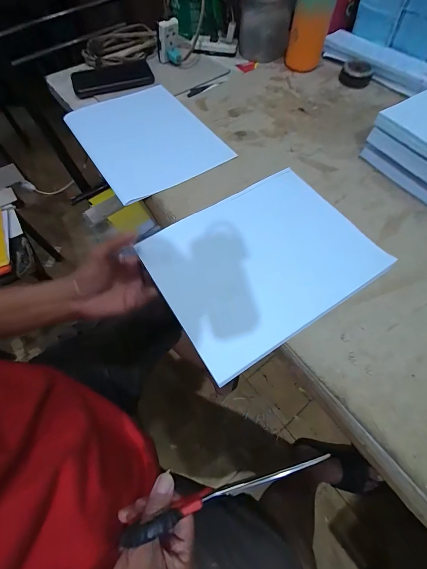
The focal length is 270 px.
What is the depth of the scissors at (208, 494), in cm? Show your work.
Edges: (123, 548), (329, 453)
Real size across the view ≈ 25.1 cm
Apparent size = sqrt((329 - 123)^2 + (548 - 453)^2) = 227 px
Depth = focal length * real size / apparent size = 270 * 25.1 / 227 = 29.9 cm
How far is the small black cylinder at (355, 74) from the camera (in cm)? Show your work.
Edges: (339, 74), (373, 74)
Real size across the view ≈ 7.0 cm
Apparent size = 373 - 339 = 34 px
Depth = focal length * real size / apparent size = 270 * 7.0 / 34 = 55.6 cm
